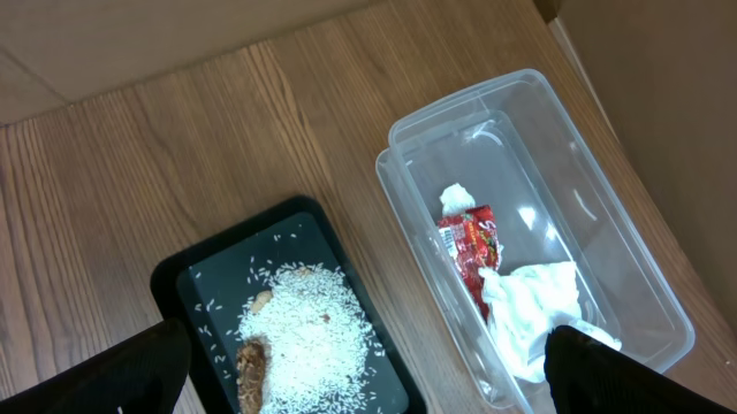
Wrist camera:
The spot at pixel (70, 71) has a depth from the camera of 386 millimetres.
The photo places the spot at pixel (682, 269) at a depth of 484 millimetres.
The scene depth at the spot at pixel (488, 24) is 527 millimetres.
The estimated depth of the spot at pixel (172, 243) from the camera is 408 millimetres.
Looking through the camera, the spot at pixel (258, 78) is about 462 millimetres away.
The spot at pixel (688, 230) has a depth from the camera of 478 millimetres.
